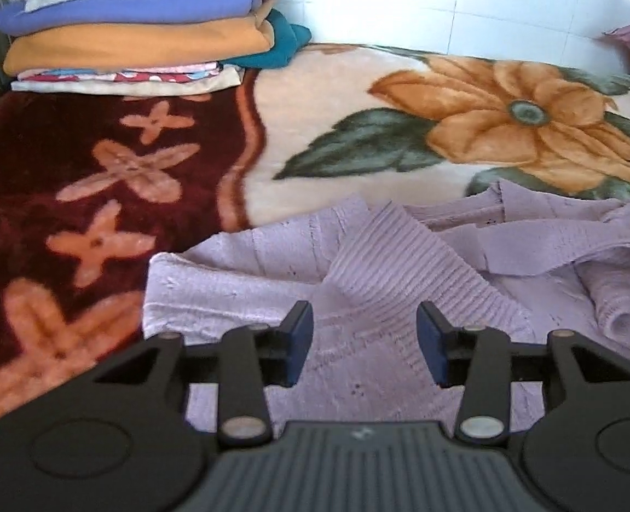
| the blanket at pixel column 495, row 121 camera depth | 553 millimetres |
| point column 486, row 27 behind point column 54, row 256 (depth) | 450 millimetres |
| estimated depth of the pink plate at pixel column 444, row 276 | Can't see any pink plate |
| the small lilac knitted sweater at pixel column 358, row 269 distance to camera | 283 millimetres |
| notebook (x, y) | Not visible |
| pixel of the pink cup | Not in this picture |
